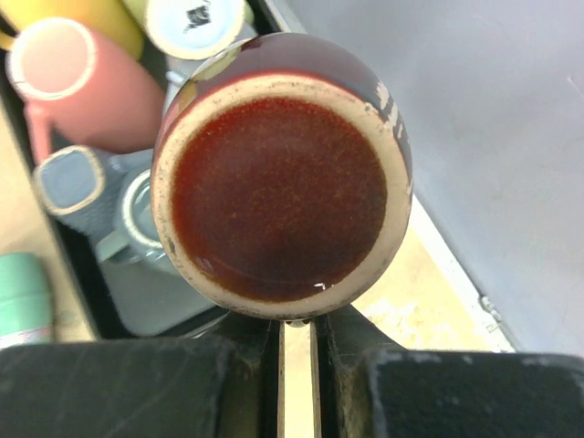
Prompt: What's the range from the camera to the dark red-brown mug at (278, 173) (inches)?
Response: 3 inches

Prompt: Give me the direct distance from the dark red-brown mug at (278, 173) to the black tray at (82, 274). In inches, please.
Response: 12 inches

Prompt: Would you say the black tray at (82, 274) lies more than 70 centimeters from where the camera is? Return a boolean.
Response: false

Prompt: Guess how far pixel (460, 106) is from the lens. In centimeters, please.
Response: 24 centimeters

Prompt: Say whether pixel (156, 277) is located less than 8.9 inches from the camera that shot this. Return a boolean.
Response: false

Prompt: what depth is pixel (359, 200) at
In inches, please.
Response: 3 inches

